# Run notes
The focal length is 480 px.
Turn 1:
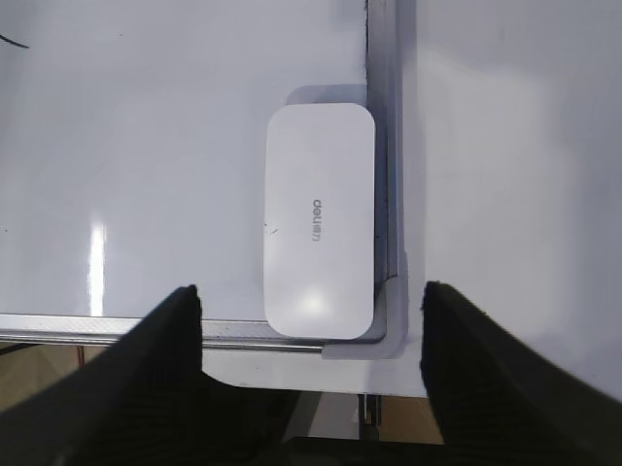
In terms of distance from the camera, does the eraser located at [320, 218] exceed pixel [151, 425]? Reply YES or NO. YES
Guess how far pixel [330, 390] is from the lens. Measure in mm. Pixel [330, 390] sits about 298 mm away.
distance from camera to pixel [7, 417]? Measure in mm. 67 mm.
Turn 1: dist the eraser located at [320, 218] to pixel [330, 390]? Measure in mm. My estimate is 114 mm.
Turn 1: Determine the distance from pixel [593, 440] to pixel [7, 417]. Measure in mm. Around 78 mm, point to point.
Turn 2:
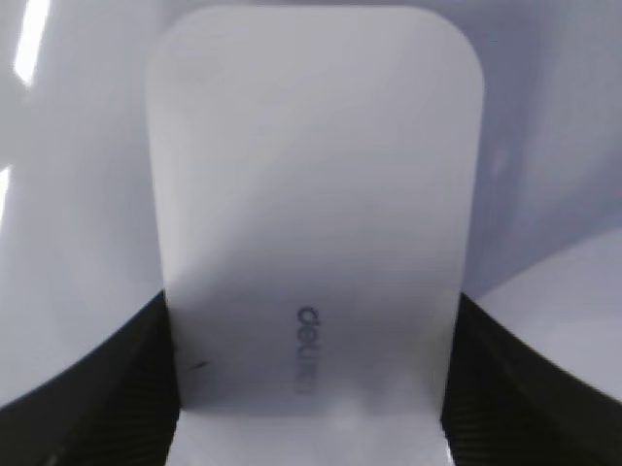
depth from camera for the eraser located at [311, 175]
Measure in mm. 95 mm or so.
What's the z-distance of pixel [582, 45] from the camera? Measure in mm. Looks like 97 mm.
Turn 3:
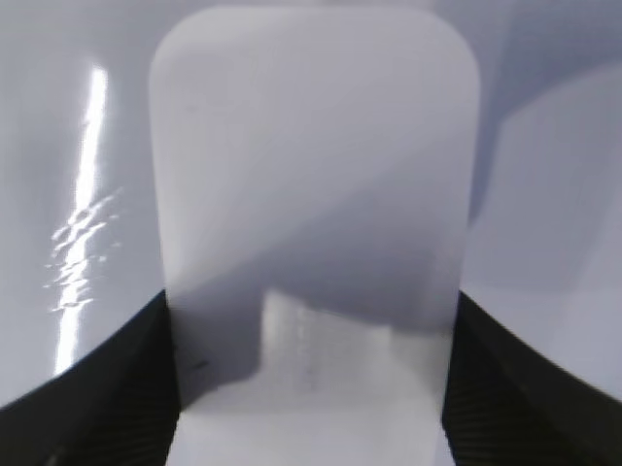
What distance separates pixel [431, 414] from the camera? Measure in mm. Roughly 114 mm from the viewpoint.
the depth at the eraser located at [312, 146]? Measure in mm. Roughly 94 mm from the viewpoint.
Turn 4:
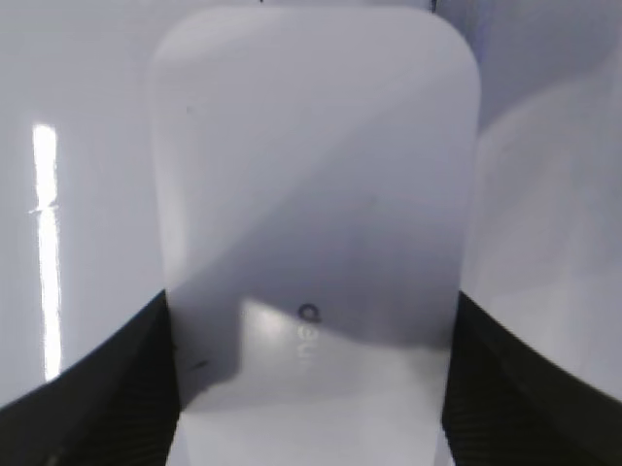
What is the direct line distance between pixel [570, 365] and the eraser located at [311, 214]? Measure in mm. Around 140 mm.
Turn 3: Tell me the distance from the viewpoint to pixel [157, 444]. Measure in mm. Estimated at 93 mm.
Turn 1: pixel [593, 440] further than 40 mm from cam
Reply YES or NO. YES
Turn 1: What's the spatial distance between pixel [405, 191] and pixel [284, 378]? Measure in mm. 140 mm
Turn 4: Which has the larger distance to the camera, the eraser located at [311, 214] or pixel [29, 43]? Pixel [29, 43] is more distant.
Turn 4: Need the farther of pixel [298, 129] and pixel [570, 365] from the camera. Pixel [570, 365].
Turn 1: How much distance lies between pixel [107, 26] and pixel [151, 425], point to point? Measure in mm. Close to 305 mm.
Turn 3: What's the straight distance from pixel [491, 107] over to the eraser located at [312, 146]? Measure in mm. Around 105 mm.
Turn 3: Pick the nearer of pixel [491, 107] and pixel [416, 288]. Pixel [416, 288] is closest.
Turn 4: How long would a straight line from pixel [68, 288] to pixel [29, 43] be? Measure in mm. Approximately 91 mm.
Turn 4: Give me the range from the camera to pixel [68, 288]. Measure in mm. About 188 mm.
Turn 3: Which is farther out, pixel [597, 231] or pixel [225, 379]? Pixel [597, 231] is deeper.
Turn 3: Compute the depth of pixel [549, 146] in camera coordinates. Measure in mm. Looks like 174 mm.
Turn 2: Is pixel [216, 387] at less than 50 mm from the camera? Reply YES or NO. NO
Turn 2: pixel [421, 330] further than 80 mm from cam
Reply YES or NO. YES
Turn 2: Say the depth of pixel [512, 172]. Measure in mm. About 110 mm.
